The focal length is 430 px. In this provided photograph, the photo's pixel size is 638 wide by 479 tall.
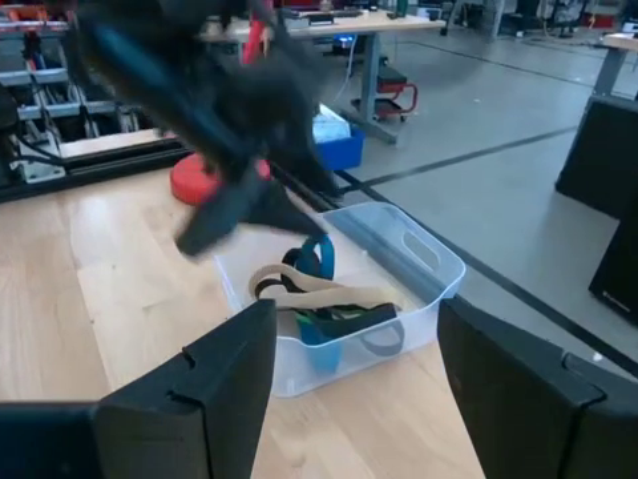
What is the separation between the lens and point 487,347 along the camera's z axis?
0.267ft

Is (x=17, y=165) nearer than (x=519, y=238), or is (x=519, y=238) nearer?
(x=17, y=165)

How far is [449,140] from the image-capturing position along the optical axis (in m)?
3.04

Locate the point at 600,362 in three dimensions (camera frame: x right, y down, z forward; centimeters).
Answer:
(94.8, 41.5, 144.2)

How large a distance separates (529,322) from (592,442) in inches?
67.74

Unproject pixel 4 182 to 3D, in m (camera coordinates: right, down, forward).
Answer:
(-0.434, -0.078, 0.583)

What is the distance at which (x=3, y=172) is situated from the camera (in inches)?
22.68

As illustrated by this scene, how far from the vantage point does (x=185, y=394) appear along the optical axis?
6.0 cm

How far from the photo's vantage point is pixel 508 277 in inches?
70.75

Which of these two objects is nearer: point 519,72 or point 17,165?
point 17,165

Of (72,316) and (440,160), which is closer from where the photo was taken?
(72,316)

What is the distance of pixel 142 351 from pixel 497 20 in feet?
21.93

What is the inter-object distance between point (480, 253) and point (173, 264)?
5.590 ft

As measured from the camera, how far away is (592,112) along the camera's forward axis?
7.193ft

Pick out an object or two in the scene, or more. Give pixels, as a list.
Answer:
- clear bin [420,288]

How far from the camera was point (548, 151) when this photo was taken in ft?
9.59

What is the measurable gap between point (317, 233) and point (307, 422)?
5.78 inches

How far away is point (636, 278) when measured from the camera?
5.064 feet
